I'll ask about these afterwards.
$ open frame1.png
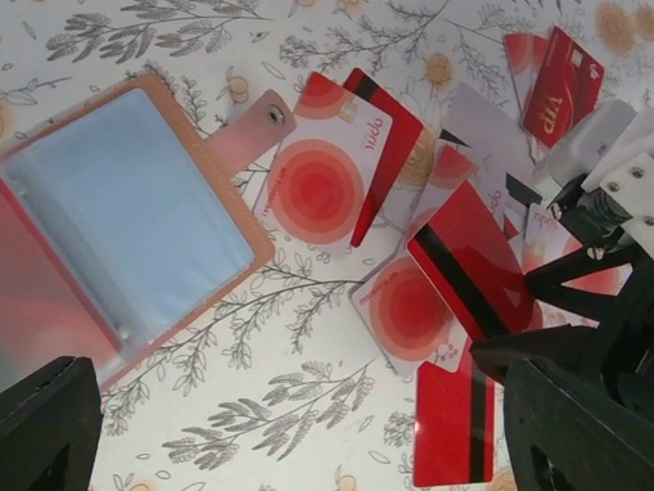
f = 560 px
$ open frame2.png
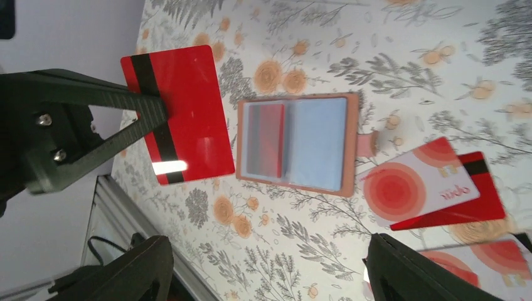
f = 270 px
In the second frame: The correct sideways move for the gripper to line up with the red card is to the left.
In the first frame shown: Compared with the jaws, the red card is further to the right in the image.
